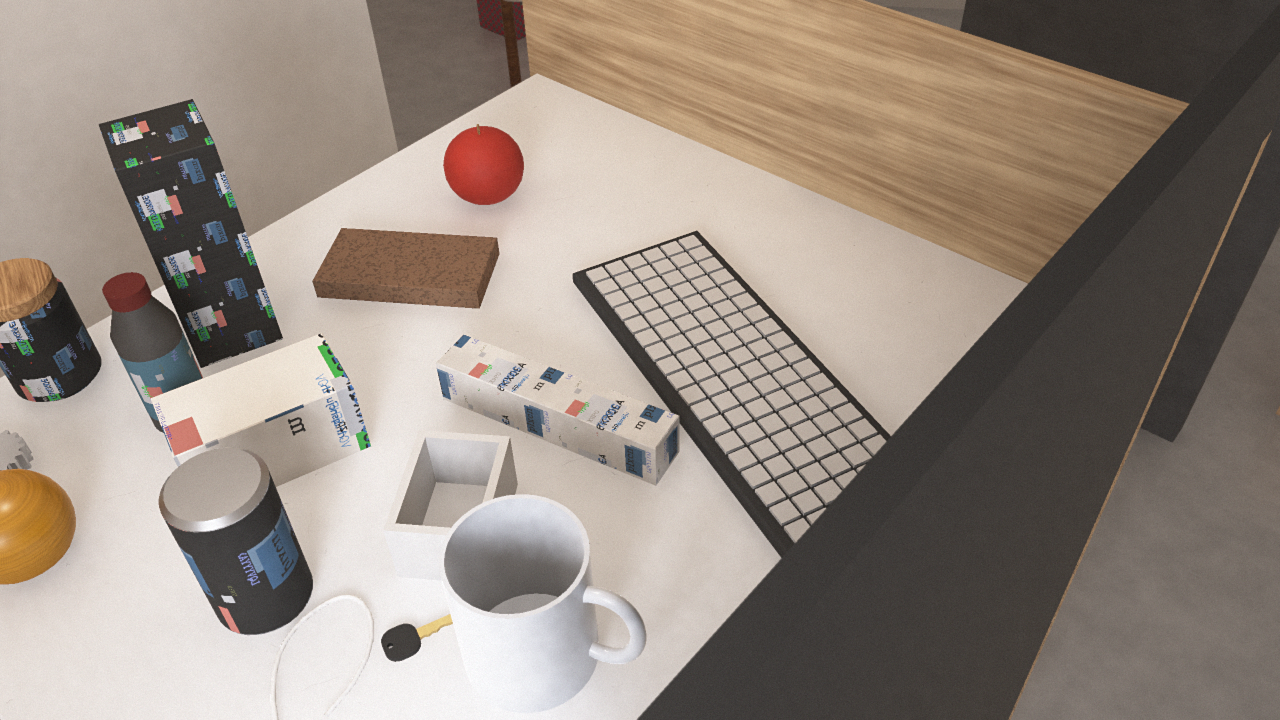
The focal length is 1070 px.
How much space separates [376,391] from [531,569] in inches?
9.85

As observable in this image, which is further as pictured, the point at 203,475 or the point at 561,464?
the point at 561,464

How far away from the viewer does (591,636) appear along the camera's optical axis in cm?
66.4

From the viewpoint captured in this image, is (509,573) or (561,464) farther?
(561,464)

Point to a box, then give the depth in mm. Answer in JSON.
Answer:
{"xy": [407, 268], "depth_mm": 961}

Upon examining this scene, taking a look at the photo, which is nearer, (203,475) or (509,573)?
(203,475)

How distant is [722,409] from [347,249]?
0.393 meters

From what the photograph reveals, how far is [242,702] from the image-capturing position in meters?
0.681

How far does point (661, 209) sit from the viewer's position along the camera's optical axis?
105.1 centimetres

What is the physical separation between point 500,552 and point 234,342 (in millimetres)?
360

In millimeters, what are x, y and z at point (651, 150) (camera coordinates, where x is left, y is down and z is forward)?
(-12, -221, 1127)

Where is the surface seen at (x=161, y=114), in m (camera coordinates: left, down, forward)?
(0.368, -0.189, 0.820)

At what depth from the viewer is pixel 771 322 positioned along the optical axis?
0.902 m

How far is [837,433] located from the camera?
2.657ft

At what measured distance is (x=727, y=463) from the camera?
0.795 metres

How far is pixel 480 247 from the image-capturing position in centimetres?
98.1

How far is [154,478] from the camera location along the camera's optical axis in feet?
2.682

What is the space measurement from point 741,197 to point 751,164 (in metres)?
0.058
